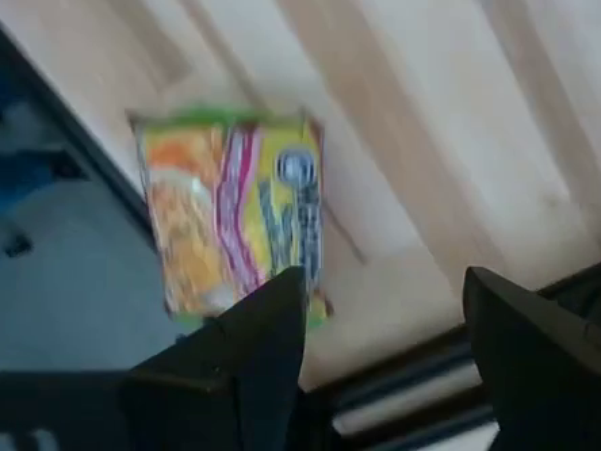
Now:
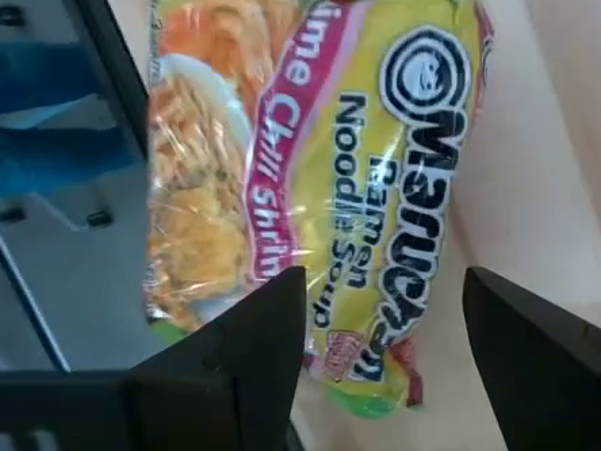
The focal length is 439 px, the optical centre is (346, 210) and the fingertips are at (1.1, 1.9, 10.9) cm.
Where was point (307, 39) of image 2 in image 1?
[234, 153]
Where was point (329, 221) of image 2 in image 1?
[266, 239]
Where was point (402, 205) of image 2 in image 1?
[299, 223]
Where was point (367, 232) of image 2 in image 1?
[286, 239]
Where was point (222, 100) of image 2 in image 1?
[193, 188]
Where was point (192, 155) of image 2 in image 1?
[180, 219]
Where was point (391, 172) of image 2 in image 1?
[291, 209]
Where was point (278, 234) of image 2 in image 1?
[239, 251]
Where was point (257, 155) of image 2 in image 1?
[219, 214]
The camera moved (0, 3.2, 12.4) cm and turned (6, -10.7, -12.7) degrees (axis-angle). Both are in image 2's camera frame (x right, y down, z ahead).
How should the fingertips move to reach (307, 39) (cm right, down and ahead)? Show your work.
Same point in image 1: (234, 153)
Lens distortion: small
Corrected for the turn = (234, 153) rotated by (-6, 10.7, 12.7) degrees = (328, 187)
Parallax in y = 187 - 39 = 148 px
Pixels from centre = 187 - 210 = -23 px
Depth = (focal length * move down - pixels from centre * move ahead) / parallax = (439 * 3.2 - (-23) * 12.4) / 148 = (1404.8 - (-285.2)) / 148 = 1690 / 148 = 11.4 cm
Right of the camera = (x - centre x) * depth / focal length = (307 - 346) * 11.4 / 439 = -1.0 cm
Down from the camera = (y - centre y) * depth / focal length = (39 - 210) * 11.4 / 439 = -4.4 cm
Offset = (right, down, depth) - fingertips = (-1.0, -4.4, 11.4) - (1.1, 1.9, 10.9) = (-2.1, -6.3, 0.5) cm
Between the fingers? no
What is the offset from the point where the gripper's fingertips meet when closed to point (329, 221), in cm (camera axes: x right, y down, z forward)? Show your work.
Same point in image 1: (266, 239)
Lens distortion: small
Corrected for the turn = (266, 239) rotated by (-6, 10.7, 12.7) degrees = (338, 275)
Parallax in y = 275 - 221 = 54 px
Pixels from centre = 275 - 210 = 65 px
Depth = (focal length * move down - pixels from centre * move ahead) / parallax = (439 * 3.2 - 65 * 12.4) / 54 = (1404.8 - 806) / 54 = 598.8 / 54 = 11.1 cm
Right of the camera = (x - centre x) * depth / focal length = (329 - 346) * 11.1 / 439 = -0.4 cm
Down from the camera = (y - centre y) * depth / focal length = (221 - 210) * 11.1 / 439 = 0.3 cm
Offset = (right, down, depth) - fingertips = (-0.4, 0.3, 11.1) - (1.1, 1.9, 10.9) = (-1.5, -1.6, 0.2) cm
Between the fingers? maybe
